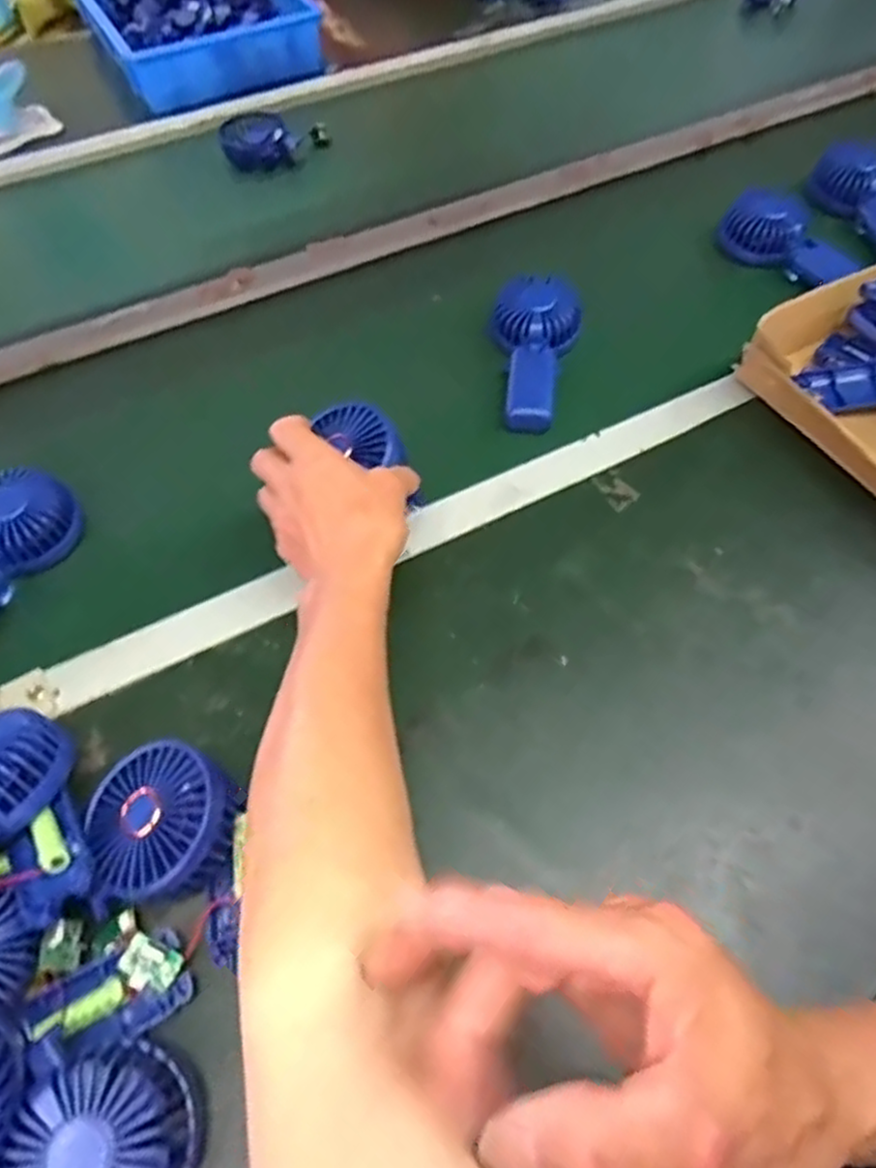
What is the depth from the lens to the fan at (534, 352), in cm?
70.6
